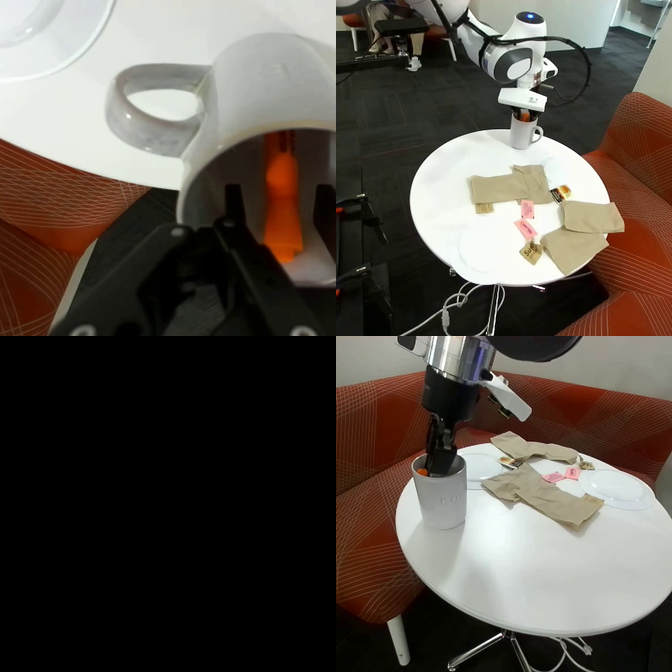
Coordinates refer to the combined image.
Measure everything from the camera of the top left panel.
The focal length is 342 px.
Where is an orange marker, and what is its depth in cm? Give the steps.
Pixel: (283, 221)
Edges: (266, 198), (298, 196)
Apparent size = sqrt((298 - 266)**2 + (198 - 196)**2) = 32 px
True size ~ 1.6 cm
Distance = focal length * true size / apparent size = 342 * 1.6 / 32 = 17.1 cm
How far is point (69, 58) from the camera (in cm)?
21.5
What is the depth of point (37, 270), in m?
0.697
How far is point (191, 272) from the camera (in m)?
0.117
